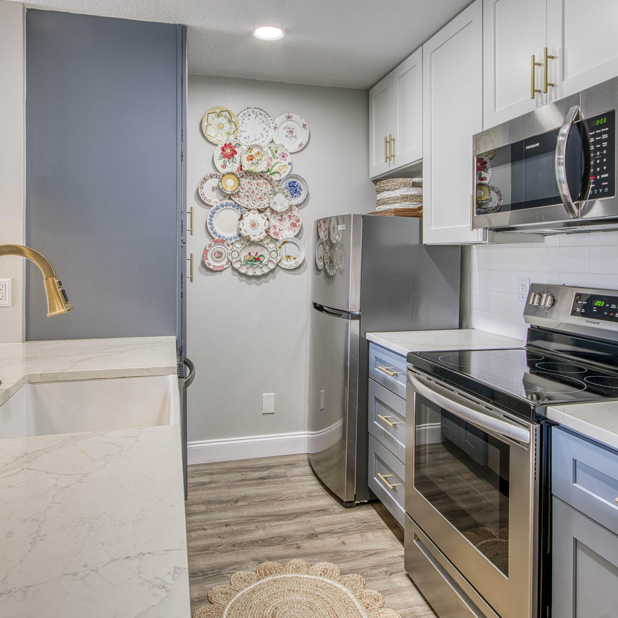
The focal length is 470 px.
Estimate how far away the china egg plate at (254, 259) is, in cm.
310.9
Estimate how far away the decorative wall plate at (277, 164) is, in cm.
313.2
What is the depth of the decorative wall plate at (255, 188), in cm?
300.3
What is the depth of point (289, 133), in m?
3.143
